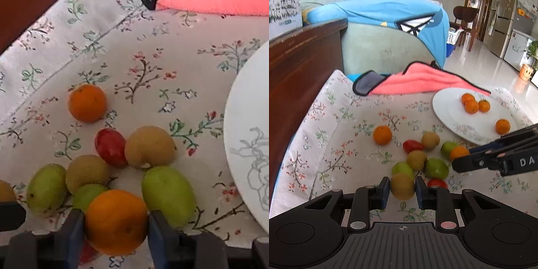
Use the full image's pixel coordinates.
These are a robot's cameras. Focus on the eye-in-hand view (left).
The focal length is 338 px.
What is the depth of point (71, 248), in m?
0.103
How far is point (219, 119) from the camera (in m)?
0.213
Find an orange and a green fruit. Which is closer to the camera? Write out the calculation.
Orange: pixel (116, 220), depth ≈ 13.3 cm
Green fruit: pixel (168, 196), depth ≈ 17.3 cm
Comparison: 13.3 < 17.3
Answer: orange
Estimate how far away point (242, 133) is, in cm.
18.7
